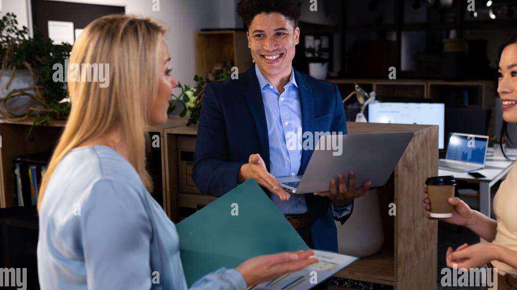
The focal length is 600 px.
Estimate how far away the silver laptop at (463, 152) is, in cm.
447.3
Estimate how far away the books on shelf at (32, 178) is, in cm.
328.9
